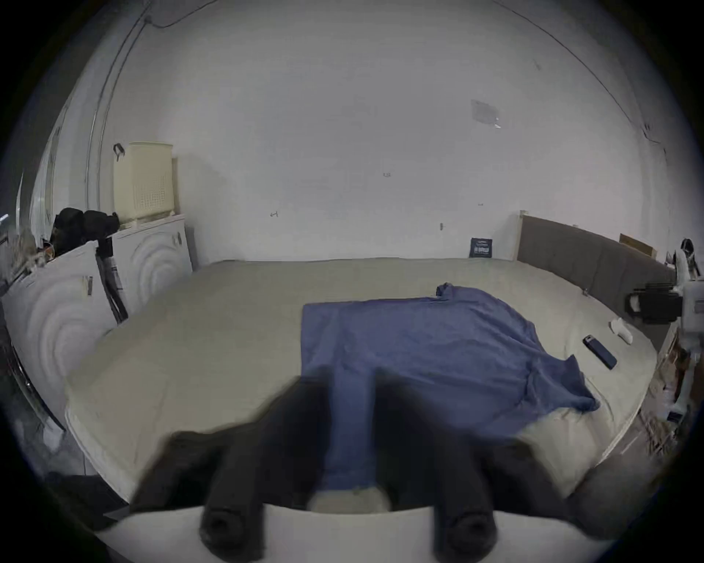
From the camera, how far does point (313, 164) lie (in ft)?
3.35

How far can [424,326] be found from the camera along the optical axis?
500 millimetres

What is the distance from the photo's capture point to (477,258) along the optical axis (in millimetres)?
1164

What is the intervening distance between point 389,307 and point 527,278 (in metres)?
0.79

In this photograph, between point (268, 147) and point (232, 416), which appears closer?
point (232, 416)

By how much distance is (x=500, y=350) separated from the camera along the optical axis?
39.4cm

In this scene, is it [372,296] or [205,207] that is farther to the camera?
[205,207]

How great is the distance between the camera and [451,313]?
548 mm

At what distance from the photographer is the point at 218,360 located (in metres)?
0.39

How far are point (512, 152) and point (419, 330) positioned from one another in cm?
142.9

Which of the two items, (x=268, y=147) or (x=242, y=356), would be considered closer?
(x=242, y=356)

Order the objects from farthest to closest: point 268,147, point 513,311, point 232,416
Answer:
point 268,147 > point 513,311 > point 232,416

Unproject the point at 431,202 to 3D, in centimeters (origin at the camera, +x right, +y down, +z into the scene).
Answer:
(45.9, -46.6, 110.4)

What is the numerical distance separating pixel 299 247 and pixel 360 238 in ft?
1.19

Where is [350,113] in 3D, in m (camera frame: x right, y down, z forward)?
(-0.011, -0.942, 0.909)

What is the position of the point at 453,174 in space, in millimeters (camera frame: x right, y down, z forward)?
(600, -640, 1037)

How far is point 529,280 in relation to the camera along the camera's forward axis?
29.87 inches

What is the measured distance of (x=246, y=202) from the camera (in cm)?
109.0

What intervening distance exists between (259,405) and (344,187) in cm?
107.9

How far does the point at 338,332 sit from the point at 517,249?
134.6cm

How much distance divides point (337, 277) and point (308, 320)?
353mm

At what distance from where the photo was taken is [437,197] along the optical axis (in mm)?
1093

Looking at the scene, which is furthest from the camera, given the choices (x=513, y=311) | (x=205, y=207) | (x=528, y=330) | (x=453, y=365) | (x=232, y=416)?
(x=205, y=207)
